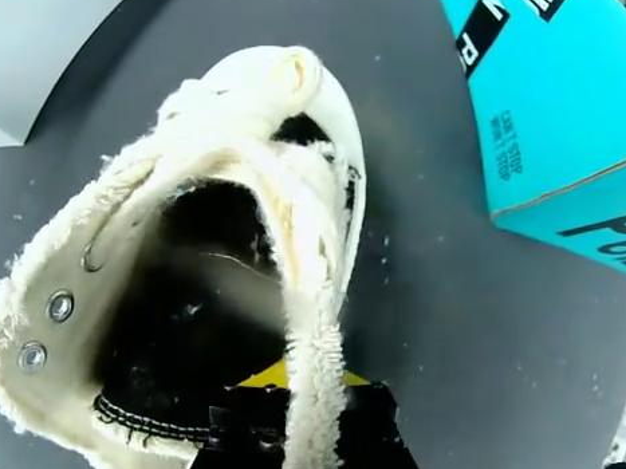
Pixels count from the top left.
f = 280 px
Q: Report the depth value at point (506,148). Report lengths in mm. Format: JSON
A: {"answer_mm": 143}
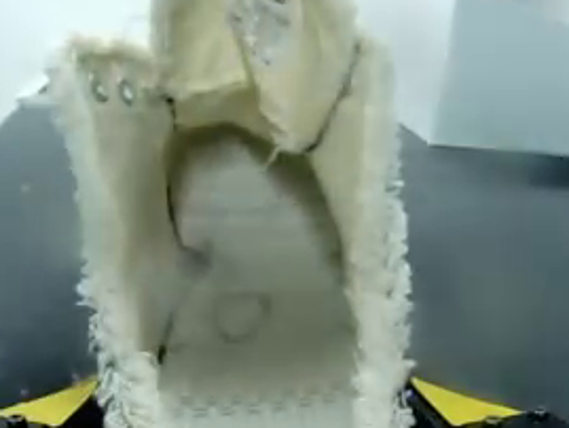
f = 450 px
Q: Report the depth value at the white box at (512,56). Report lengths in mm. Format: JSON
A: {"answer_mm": 350}
